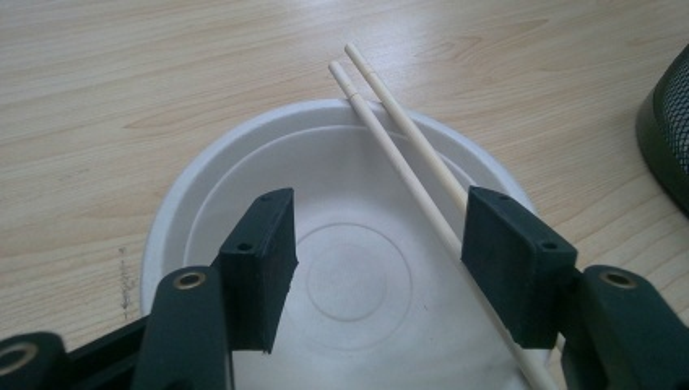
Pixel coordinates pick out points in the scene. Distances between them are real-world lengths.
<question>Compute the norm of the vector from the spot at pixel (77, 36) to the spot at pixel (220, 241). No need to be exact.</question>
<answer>around 9 in</answer>
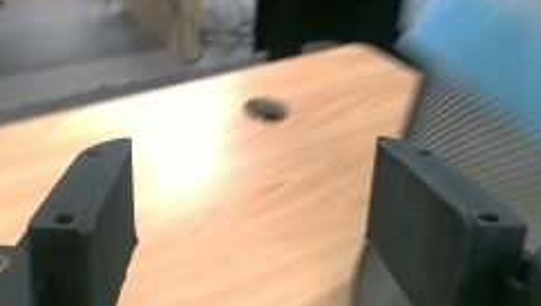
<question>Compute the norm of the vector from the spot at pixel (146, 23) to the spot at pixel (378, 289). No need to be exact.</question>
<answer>around 75 in</answer>
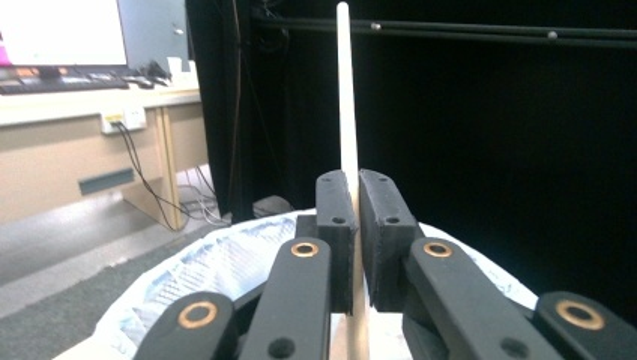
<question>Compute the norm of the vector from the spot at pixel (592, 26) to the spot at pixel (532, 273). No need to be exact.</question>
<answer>around 28 in</answer>
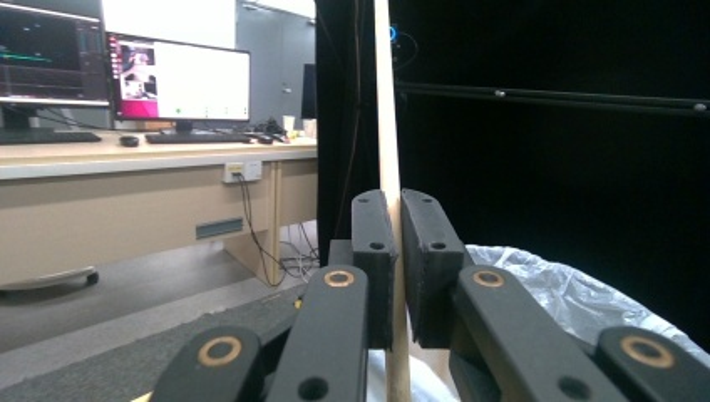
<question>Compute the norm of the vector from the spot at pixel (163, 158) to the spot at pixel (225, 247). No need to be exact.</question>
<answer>around 39 in</answer>
